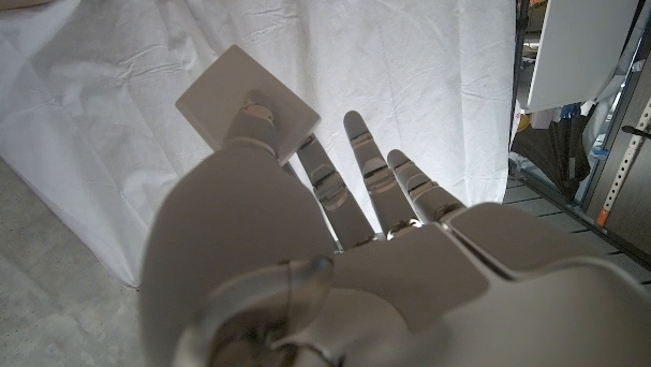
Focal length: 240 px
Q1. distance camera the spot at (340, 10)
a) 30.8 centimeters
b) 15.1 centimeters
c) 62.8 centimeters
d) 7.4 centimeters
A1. c

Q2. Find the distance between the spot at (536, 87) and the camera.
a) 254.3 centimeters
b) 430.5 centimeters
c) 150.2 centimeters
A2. c

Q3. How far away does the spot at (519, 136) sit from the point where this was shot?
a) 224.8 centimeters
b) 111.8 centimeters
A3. a

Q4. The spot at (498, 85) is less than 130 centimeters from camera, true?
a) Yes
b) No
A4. a

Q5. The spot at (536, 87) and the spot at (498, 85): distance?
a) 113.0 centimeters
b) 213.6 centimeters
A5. a

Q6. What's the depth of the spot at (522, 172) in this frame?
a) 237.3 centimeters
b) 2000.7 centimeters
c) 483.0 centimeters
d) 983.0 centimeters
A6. a

